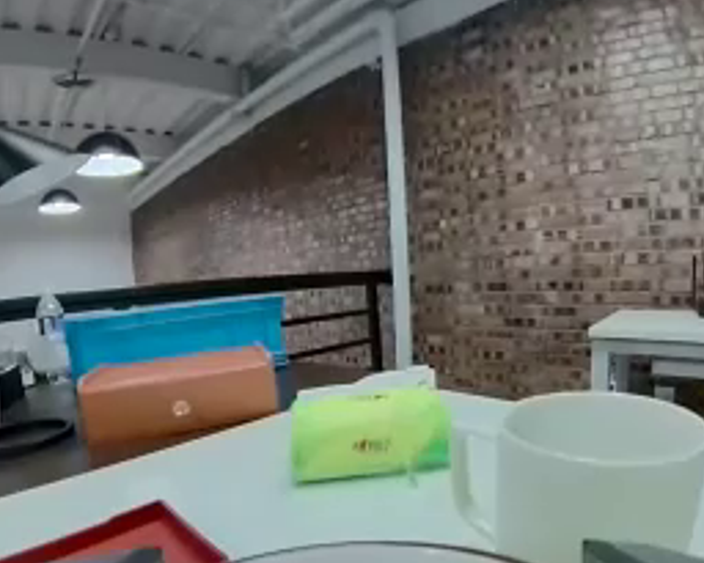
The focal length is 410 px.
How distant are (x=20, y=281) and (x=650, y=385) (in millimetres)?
5746

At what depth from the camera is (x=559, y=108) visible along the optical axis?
5.991 ft

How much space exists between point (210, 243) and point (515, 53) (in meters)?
3.262

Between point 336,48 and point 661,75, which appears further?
point 336,48

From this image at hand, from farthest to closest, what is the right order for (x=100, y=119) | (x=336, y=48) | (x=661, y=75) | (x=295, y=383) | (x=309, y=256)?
(x=100, y=119), (x=309, y=256), (x=336, y=48), (x=661, y=75), (x=295, y=383)

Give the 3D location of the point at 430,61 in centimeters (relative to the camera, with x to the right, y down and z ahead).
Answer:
(44.3, -129.7, 232.6)

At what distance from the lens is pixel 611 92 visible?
1646 millimetres

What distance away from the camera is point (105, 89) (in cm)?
353.4

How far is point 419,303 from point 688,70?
1.798 meters

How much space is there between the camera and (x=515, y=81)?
197.1 centimetres

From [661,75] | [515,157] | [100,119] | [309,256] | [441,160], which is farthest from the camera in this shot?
[100,119]

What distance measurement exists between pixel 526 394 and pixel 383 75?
1.967 metres

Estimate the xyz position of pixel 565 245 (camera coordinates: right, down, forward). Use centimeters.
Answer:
(99.9, -19.0, 184.3)

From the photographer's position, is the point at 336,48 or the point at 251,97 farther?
the point at 251,97

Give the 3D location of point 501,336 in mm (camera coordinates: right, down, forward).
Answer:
(783, 275, 2078)

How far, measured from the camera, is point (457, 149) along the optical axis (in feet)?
7.327

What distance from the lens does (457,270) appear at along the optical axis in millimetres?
2262

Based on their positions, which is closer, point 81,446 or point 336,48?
point 81,446

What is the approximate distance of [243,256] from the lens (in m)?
3.767

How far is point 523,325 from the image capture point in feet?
6.549

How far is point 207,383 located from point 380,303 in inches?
86.67

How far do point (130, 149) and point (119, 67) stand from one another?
2.603 ft

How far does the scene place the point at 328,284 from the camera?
7.177 ft
